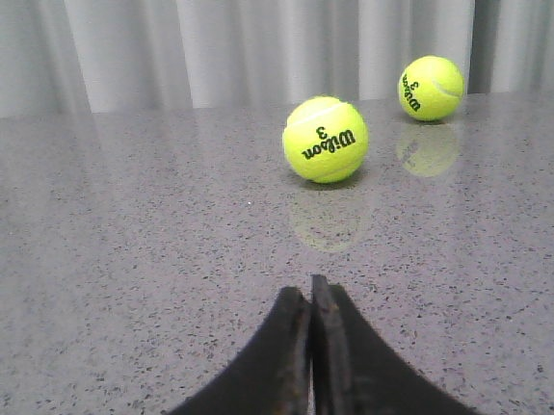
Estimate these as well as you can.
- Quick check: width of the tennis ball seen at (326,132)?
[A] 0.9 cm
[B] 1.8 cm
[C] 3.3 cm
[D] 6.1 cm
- D
